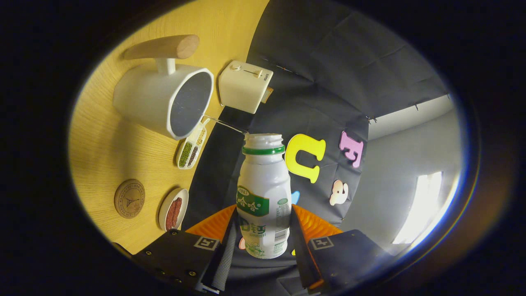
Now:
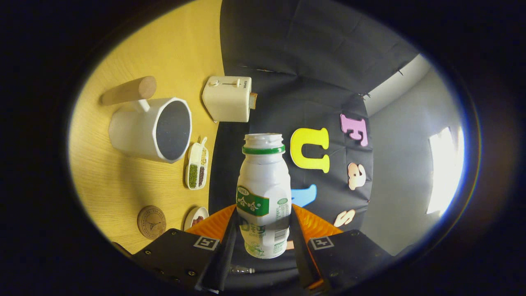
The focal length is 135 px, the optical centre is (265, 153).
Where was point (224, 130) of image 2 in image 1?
[227, 116]
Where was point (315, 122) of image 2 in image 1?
[316, 132]
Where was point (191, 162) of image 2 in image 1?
[188, 139]
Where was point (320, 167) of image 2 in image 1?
[308, 177]
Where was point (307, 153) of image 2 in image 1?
[300, 160]
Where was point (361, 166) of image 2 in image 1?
[346, 185]
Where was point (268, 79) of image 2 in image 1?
[284, 78]
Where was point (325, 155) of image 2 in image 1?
[316, 166]
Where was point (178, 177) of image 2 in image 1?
[170, 153]
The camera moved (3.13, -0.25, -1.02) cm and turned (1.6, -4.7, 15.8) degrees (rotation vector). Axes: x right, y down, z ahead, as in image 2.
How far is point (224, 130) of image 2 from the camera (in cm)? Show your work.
Match in image 1: (227, 116)
Lens distortion: too large to triangulate
Depth by eye ≈ 86.6 cm
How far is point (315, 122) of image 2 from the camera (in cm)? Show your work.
Match in image 1: (316, 132)
Lens distortion: too large to triangulate
Depth by eye ≈ 100.8 cm
